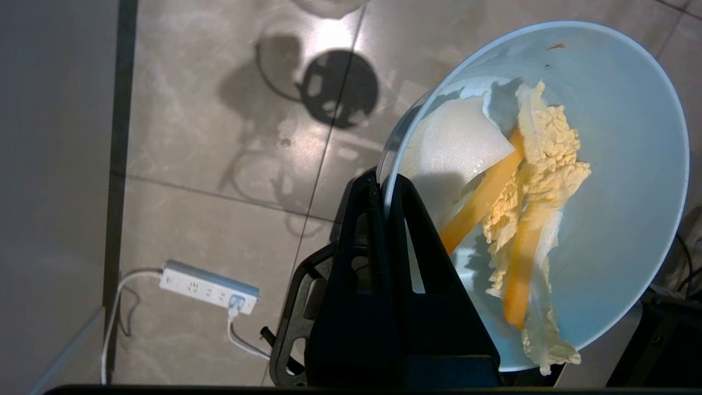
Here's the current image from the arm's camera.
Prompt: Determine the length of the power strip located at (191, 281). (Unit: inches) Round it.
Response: 8

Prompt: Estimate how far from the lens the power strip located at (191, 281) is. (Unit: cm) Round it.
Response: 80

